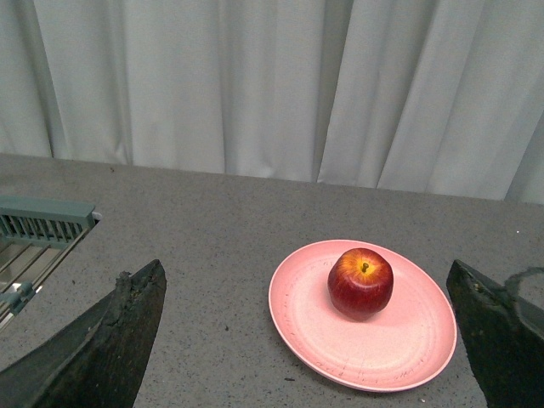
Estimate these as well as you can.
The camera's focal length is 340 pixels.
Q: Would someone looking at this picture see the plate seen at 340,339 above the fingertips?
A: No.
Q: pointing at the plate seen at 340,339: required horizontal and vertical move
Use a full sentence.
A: The planar move that aligns the end effector with the plate seen at 340,339 is 7.2 centimeters right and 26.7 centimeters down.
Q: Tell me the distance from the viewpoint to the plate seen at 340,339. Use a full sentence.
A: From where the picture was taken, the plate seen at 340,339 is about 40.1 centimeters away.
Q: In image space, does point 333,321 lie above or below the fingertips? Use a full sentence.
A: In the camera image, point 333,321 is below the fingertips.
